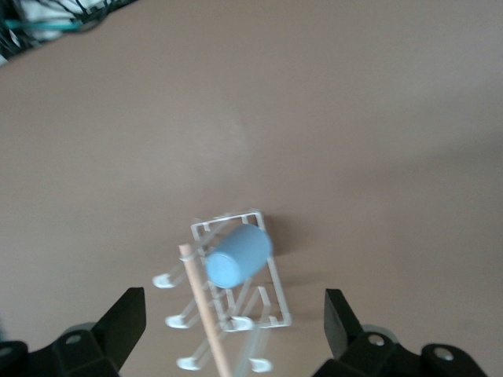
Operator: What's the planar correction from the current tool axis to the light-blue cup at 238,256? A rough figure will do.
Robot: Left by 1 cm; down by 5 cm.
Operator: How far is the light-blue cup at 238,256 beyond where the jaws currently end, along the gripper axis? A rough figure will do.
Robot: 25 cm.
